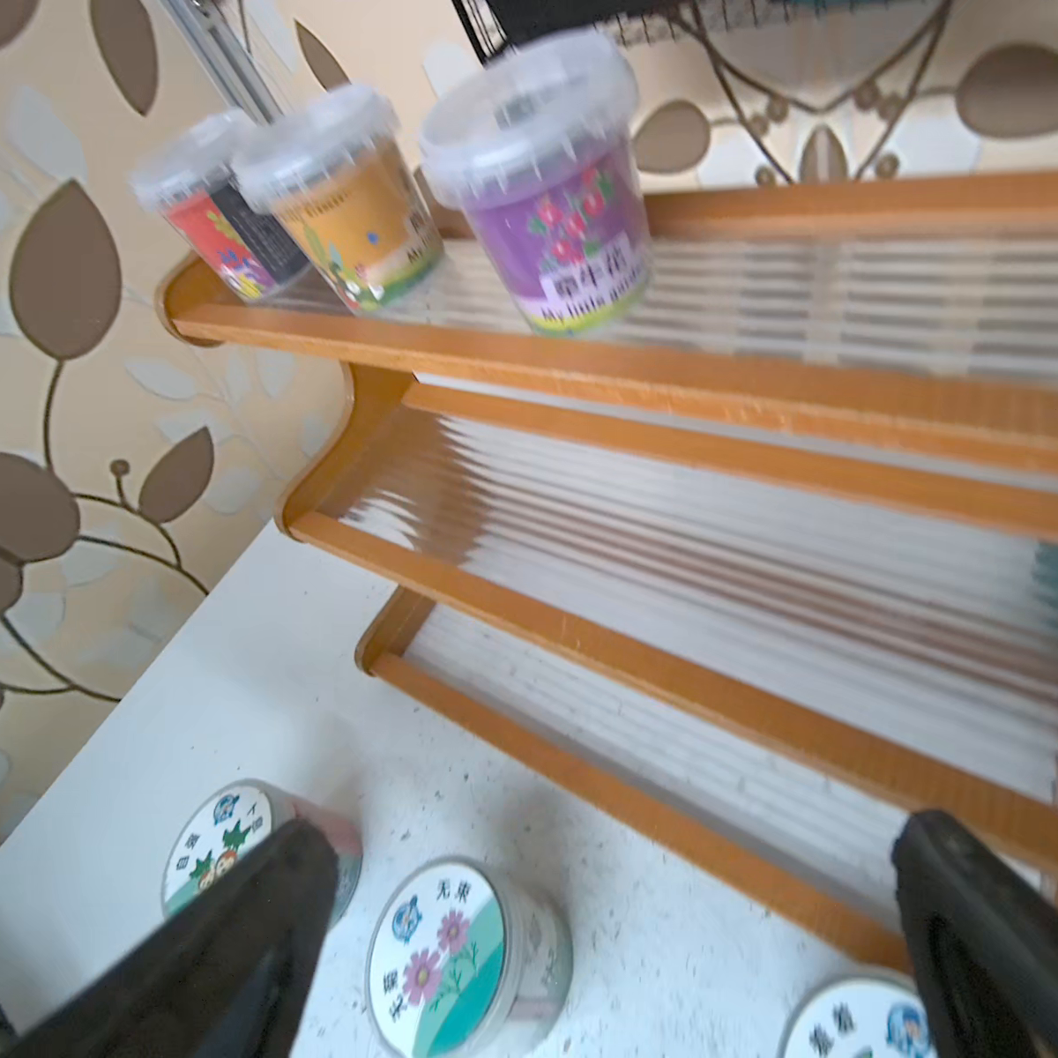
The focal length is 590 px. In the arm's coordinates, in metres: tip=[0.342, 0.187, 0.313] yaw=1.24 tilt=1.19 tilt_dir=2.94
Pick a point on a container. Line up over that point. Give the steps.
Container: pixel (526, 134)
Going straight down, the gripper lands at: (781, 1001)
Gap right in the picture: about -0.007 m
Gap up in the picture: about 0.157 m
Picture right, in the arm's axes = (cos(yaw), sin(yaw)) = (cos(1.24), sin(1.24)) = (0.325, 0.946)
Picture up, in the arm's axes = (-sin(yaw), cos(yaw)) = (-0.946, 0.325)
Move = gap right * picture right + gap up * picture up = -0.007 * (0.325, 0.946) + 0.157 * (-0.946, 0.325) = (-0.151, 0.044) m
Target = tip + move = (0.342, 0.187) + (-0.151, 0.044) = (0.191, 0.231) m
Distance to move = sqrt((-0.151)^2 + 0.044^2) = 0.157 m
Lined up already (within 0.02 m)? 0.157 >= 0.02, so no
